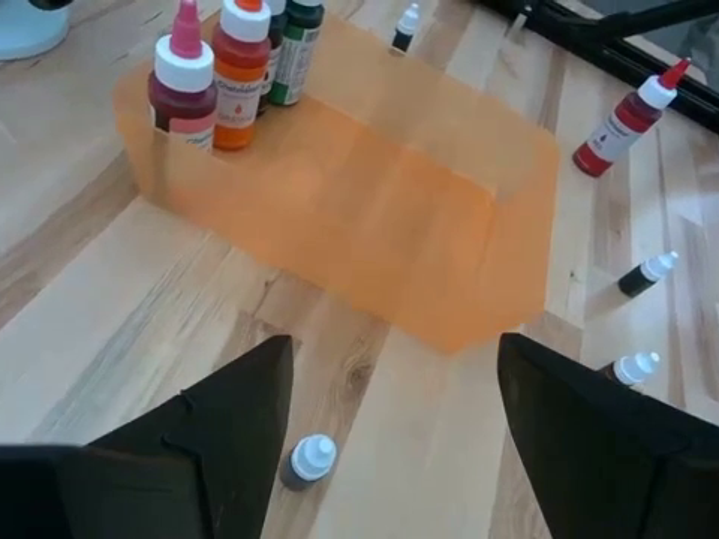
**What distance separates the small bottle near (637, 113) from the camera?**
About 42.5 cm.

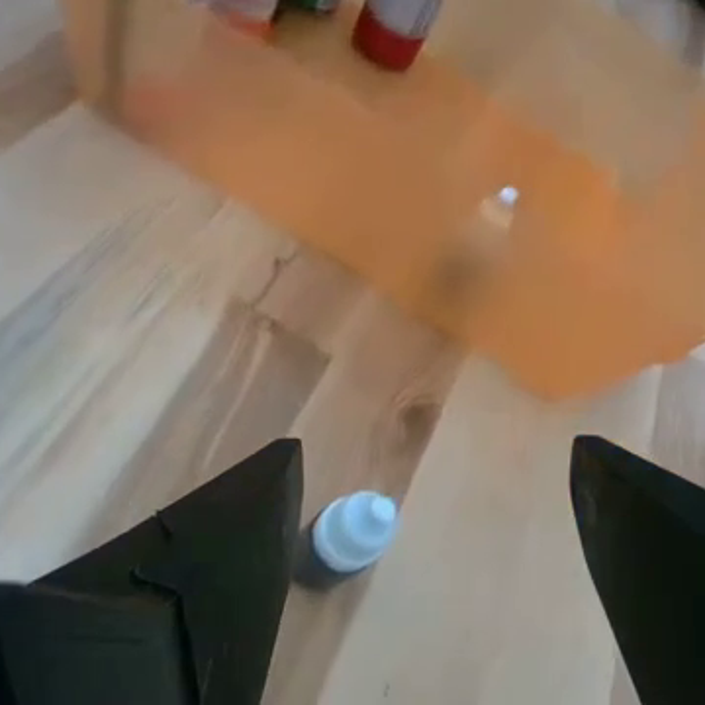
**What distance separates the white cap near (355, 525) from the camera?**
About 15.2 cm.

